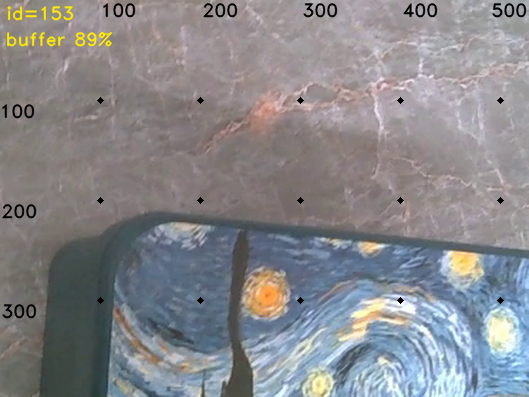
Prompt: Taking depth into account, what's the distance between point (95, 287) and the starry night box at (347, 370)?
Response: 6.8 cm

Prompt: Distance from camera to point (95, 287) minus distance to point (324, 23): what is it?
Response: -13.7 cm

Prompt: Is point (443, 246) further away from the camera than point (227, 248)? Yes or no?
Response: yes

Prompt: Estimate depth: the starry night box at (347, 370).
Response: 14.4 cm

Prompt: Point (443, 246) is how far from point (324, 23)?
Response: 12.8 cm

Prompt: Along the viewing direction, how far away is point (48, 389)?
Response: 15.4 cm

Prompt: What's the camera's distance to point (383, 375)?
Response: 15.0 cm

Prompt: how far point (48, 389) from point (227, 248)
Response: 7.3 cm

